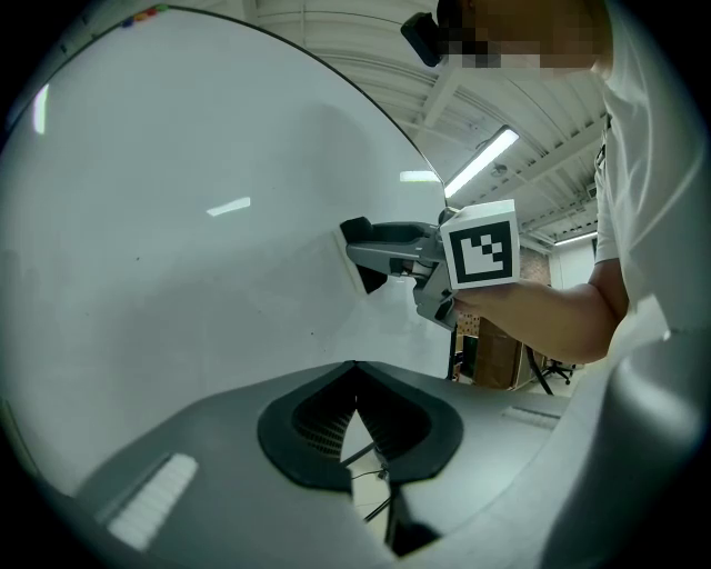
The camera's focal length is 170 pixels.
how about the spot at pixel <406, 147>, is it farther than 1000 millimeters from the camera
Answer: no
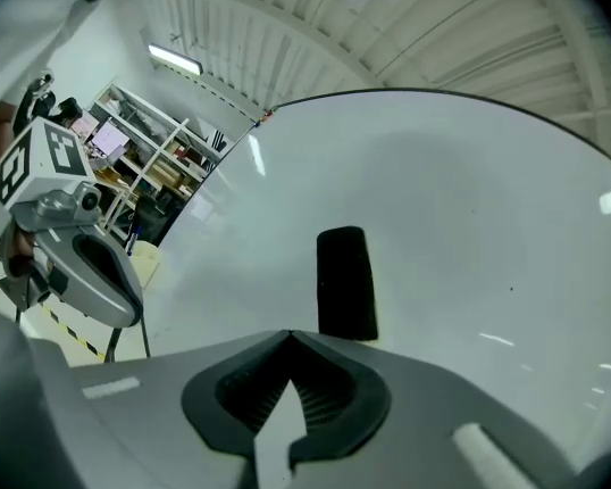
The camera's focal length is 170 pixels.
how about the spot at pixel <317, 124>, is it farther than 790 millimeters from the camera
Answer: no
